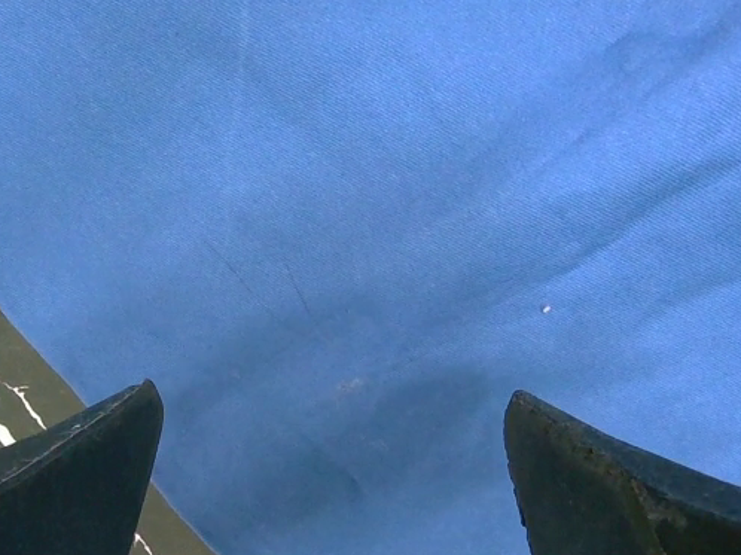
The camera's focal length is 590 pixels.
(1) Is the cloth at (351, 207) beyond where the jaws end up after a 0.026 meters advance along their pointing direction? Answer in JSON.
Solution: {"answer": true}
